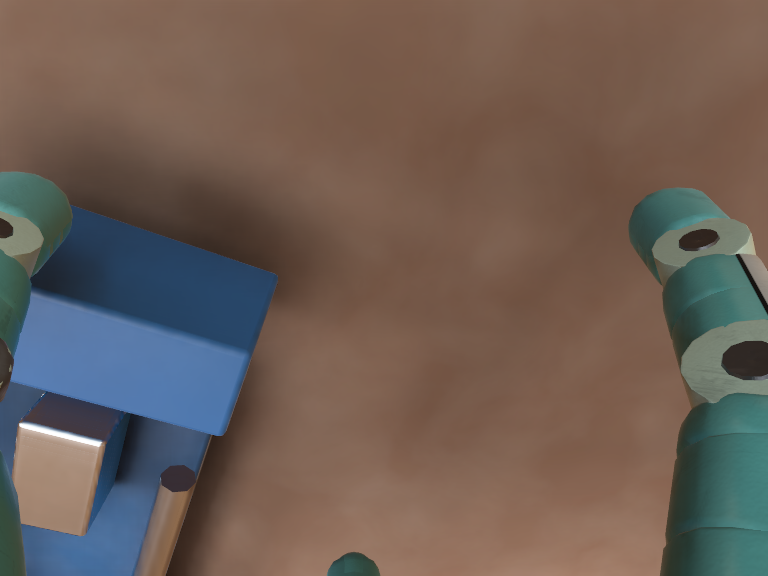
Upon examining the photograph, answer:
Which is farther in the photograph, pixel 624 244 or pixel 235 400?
pixel 624 244

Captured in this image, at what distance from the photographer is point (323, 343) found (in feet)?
0.692

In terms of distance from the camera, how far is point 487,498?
0.256 meters

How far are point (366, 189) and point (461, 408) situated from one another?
11.0 centimetres

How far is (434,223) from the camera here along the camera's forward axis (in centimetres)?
19.0

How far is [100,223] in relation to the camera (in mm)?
154

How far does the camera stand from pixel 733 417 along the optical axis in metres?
0.062

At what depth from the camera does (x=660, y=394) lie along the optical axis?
230 mm

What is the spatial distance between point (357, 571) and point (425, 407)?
81mm

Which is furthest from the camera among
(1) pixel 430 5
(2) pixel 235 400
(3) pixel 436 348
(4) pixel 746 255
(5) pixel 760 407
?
(3) pixel 436 348

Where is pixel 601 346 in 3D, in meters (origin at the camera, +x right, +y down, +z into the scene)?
(0.094, 0.025, 0.217)

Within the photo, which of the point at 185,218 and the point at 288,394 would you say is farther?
the point at 288,394

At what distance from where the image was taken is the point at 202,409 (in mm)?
134

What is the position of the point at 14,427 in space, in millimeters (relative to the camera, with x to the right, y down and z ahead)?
(-144, 54, 196)

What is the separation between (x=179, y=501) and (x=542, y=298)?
0.508 ft

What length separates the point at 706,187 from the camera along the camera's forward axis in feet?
0.616

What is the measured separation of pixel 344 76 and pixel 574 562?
0.278 m

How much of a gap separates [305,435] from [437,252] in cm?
10.7

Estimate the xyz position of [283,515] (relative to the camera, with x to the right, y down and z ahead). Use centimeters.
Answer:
(-5.1, 11.5, 25.5)

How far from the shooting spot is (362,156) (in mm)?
177

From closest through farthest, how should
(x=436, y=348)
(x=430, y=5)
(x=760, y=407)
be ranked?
(x=760, y=407) → (x=430, y=5) → (x=436, y=348)

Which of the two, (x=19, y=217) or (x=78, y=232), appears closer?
(x=19, y=217)

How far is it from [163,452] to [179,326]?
0.344 feet
